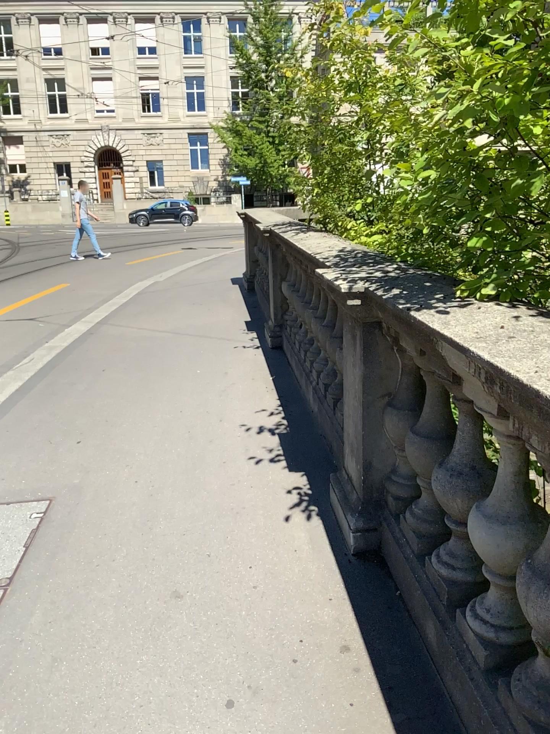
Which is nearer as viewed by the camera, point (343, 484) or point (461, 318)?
point (461, 318)

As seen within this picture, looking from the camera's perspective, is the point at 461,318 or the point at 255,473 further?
the point at 255,473

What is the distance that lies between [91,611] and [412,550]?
44.3 inches

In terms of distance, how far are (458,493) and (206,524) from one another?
128 centimetres

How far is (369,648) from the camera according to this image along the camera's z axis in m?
1.90

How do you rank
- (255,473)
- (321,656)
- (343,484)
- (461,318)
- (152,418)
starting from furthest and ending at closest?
(152,418), (255,473), (343,484), (321,656), (461,318)

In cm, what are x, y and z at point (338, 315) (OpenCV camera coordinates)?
(27, -22, 268)

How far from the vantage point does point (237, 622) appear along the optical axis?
204 centimetres

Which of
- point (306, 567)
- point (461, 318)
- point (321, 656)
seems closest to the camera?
point (461, 318)

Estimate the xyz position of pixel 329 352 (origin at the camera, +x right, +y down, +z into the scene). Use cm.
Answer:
(29, -7, 334)

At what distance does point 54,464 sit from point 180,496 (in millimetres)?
868

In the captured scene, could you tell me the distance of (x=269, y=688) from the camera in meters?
1.76

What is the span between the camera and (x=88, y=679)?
1.83 m

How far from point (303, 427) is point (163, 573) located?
5.18 ft

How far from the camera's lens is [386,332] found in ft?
7.30

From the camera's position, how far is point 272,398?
4.26 metres

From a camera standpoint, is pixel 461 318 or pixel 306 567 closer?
pixel 461 318

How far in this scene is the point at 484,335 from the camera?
4.39 ft

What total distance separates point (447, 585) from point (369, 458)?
0.66 m

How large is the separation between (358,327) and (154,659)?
1328mm

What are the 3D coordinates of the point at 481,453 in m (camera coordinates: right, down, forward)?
(0.58, 0.25, 1.73)

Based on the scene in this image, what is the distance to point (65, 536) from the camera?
2623mm

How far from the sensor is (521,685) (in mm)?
1387
